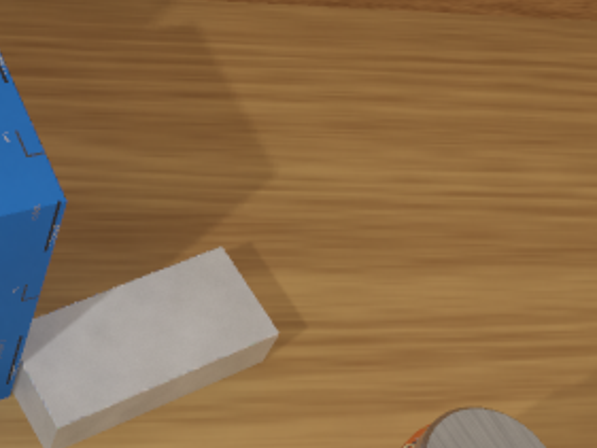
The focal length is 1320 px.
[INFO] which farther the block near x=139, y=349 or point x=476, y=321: point x=476, y=321
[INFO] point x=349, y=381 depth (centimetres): 71.7
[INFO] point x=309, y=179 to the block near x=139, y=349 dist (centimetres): 18.5
